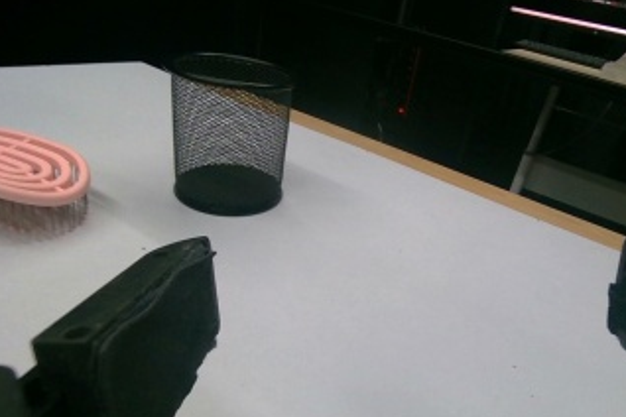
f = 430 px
In terms of the image's left and right, which way does the pink hairbrush go to reach the cup?
right
Is the cup narrow enough for a parallel gripper with a 0.14 m stroke?
yes
